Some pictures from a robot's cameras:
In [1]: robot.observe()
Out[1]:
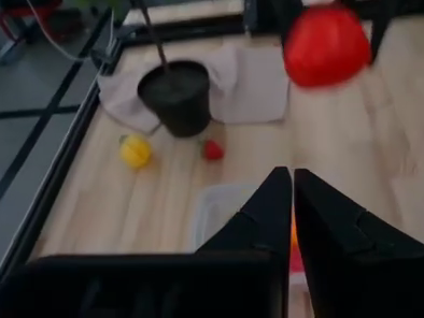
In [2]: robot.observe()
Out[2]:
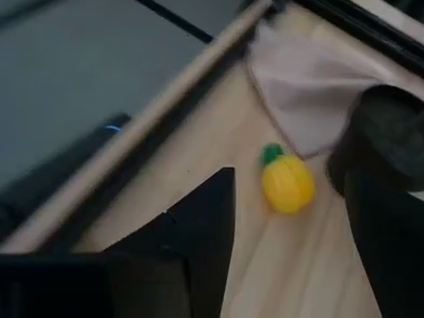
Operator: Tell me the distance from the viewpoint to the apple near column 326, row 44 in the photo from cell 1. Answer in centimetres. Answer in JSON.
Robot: {"value_cm": 23.1}
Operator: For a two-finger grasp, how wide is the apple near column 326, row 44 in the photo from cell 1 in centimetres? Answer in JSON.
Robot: {"value_cm": 5.7}
